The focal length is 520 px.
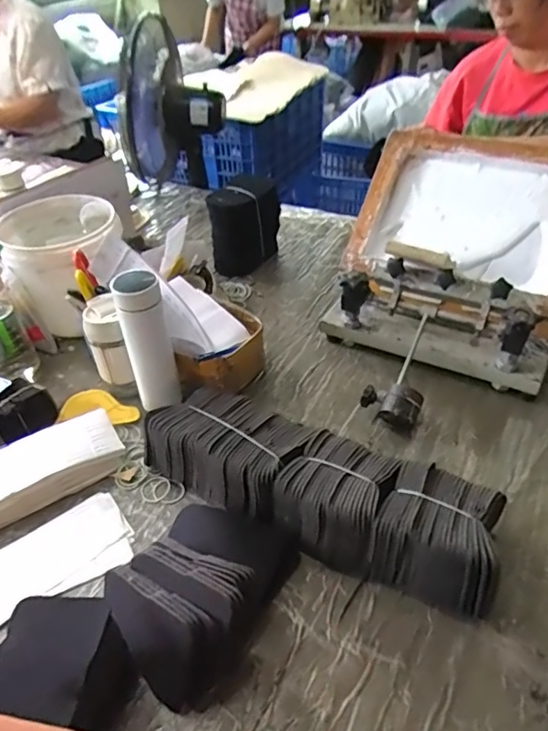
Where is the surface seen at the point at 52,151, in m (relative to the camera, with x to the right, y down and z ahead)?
(-0.743, -0.717, 1.750)

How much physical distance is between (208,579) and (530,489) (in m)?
0.437

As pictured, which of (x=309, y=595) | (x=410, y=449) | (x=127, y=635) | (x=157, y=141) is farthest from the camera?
(x=157, y=141)

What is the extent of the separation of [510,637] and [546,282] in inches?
20.53

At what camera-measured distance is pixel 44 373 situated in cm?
89.4

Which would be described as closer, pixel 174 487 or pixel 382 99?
pixel 174 487

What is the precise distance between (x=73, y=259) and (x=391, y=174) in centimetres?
55.6

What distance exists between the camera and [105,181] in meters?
1.104

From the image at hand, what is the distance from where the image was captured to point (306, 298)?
1047 mm

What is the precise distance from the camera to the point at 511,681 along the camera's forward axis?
51.5cm

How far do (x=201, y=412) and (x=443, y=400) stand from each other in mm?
380

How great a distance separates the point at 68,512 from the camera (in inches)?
26.95

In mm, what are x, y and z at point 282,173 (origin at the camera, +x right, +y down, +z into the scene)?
(27, -646, 1752)

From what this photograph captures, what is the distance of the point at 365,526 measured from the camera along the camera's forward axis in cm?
56.0

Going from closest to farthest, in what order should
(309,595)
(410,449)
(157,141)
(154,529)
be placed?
(309,595)
(154,529)
(410,449)
(157,141)

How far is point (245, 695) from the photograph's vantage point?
1.716ft

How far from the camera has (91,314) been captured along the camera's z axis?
776 mm

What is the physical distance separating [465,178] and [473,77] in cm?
37.4

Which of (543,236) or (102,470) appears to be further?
(543,236)

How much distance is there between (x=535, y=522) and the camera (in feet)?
2.117

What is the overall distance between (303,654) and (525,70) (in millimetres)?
1098

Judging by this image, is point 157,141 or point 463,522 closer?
point 463,522

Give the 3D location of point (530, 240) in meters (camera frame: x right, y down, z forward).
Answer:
(0.406, -0.198, 0.825)
